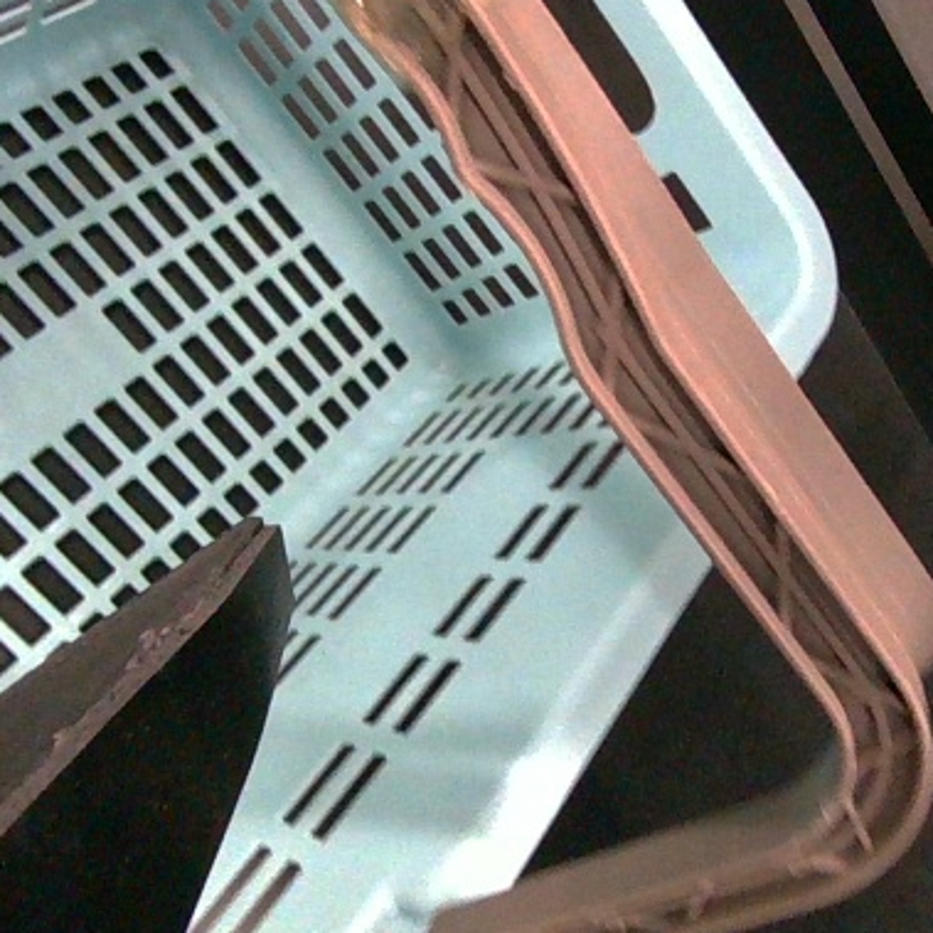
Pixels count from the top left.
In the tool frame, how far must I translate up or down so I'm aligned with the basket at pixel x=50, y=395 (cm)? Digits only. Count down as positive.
+11.5

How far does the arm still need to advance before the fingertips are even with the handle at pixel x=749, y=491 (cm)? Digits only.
2.4

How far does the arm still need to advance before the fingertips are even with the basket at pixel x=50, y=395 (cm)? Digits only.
22.5

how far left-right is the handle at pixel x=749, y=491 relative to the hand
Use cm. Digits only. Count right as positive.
+1.1

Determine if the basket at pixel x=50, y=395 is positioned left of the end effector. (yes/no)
yes

